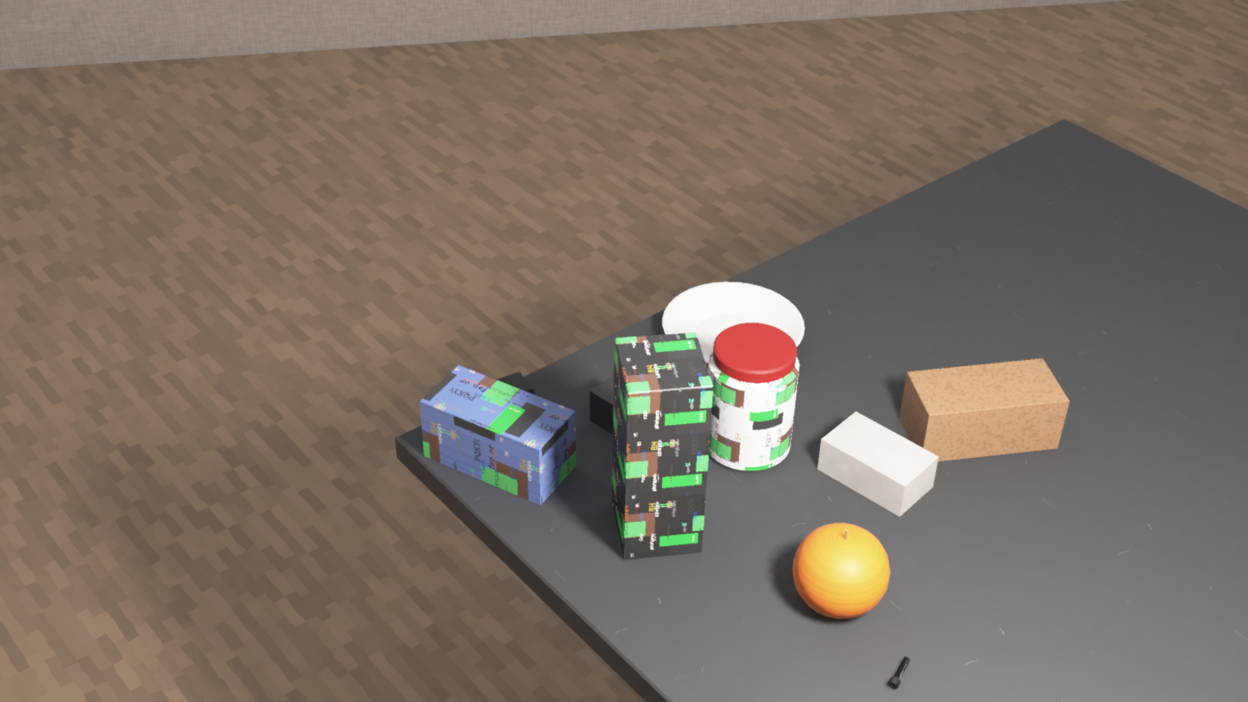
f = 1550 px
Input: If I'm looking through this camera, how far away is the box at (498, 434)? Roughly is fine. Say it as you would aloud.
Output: five feet
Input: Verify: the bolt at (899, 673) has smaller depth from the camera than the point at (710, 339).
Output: yes
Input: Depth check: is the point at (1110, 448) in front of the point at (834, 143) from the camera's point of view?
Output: yes
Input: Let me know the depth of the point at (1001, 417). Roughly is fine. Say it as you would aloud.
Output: five feet
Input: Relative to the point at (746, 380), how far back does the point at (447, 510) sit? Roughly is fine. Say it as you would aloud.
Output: three feet
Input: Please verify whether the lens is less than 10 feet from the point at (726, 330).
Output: yes
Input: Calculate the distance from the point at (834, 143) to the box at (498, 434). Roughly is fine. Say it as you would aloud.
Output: seven feet
